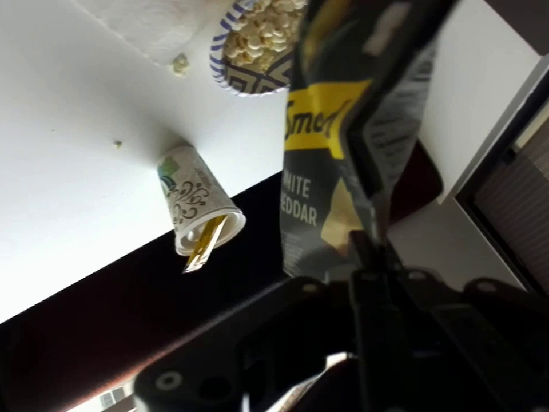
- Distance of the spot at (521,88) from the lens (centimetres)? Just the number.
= 73.0
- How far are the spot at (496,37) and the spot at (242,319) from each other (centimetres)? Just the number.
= 79.1
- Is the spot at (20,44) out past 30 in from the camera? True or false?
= false
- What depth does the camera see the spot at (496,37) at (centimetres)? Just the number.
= 71.4
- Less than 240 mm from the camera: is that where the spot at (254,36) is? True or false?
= false
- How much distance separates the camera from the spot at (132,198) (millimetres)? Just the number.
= 600
